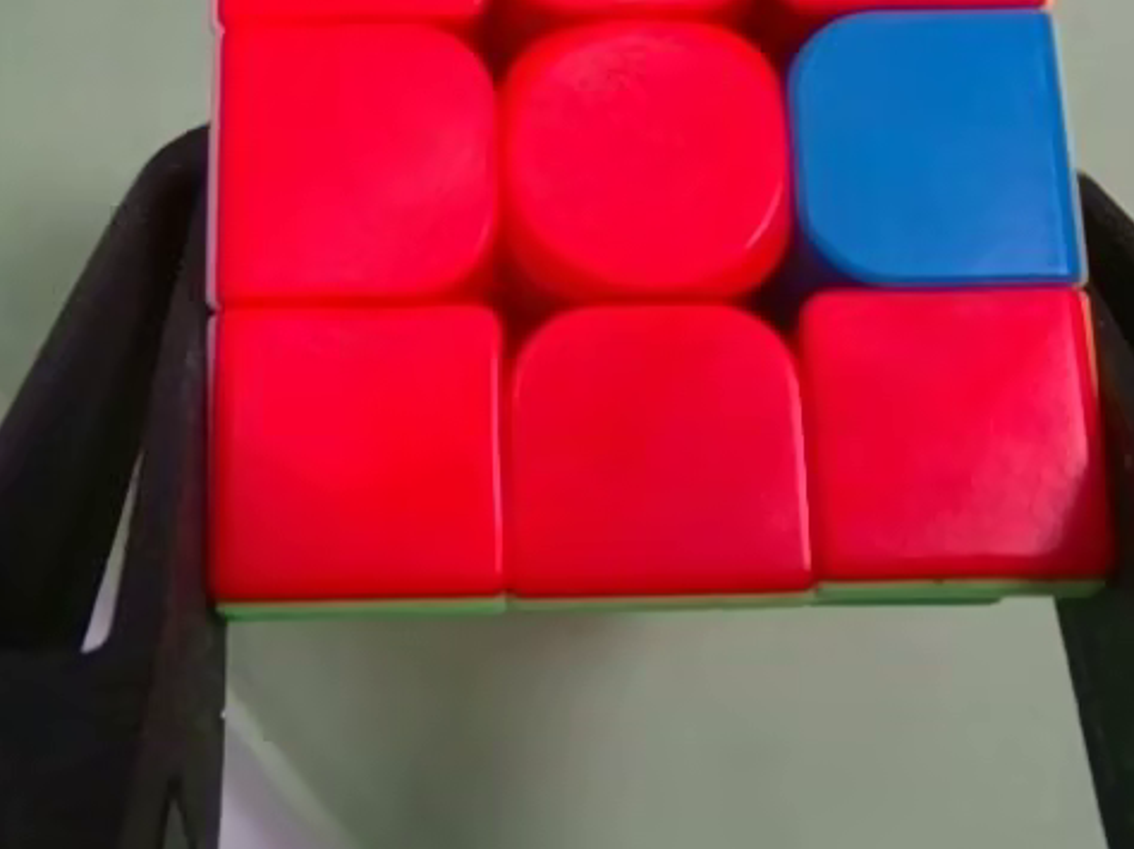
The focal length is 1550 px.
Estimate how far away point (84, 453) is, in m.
0.10
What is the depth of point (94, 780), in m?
0.08
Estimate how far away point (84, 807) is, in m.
0.08
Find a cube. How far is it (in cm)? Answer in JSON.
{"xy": [635, 180], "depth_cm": 10.7}
